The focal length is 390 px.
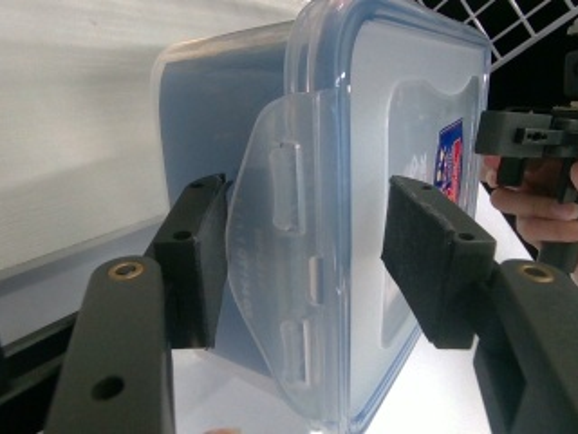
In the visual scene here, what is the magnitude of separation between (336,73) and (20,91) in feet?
0.41

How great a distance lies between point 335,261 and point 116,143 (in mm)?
114

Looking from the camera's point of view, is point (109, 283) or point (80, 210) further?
point (80, 210)

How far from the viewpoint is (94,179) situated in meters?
0.14

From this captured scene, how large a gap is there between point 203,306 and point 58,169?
0.10 m

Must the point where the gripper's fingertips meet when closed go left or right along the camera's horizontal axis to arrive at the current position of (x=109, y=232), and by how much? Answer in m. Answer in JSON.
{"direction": "left", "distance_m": 0.074}

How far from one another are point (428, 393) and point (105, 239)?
0.680 feet

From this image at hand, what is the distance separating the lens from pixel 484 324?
7.3 centimetres

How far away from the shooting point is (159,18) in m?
0.21

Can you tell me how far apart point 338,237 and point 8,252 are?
101mm

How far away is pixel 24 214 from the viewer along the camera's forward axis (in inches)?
4.85

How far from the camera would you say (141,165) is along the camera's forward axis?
0.16 meters

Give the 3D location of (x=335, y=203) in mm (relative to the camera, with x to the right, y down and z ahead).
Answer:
(10, -3, 85)

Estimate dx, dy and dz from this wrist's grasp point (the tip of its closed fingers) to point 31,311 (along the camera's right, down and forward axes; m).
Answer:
(-0.089, 0.023, 0.007)

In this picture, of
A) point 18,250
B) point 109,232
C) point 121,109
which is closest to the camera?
point 18,250

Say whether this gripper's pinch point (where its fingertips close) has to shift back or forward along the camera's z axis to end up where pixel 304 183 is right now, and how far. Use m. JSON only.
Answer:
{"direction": "back", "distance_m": 0.029}

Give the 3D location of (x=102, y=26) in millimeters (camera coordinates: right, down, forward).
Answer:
(-87, -89, 179)

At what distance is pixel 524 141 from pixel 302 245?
0.18 meters

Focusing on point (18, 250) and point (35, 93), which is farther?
point (35, 93)

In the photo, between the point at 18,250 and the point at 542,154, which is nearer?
the point at 18,250

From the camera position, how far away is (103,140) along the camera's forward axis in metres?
0.15

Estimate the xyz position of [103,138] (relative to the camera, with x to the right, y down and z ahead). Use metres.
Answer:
(-0.074, -0.032, 0.155)

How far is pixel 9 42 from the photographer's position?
0.14 m

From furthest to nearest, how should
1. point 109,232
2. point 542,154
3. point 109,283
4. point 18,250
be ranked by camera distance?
point 542,154
point 109,232
point 18,250
point 109,283

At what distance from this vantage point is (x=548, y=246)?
27.6 cm

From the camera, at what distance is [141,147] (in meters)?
0.17

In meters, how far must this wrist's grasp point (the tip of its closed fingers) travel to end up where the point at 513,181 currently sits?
0.21
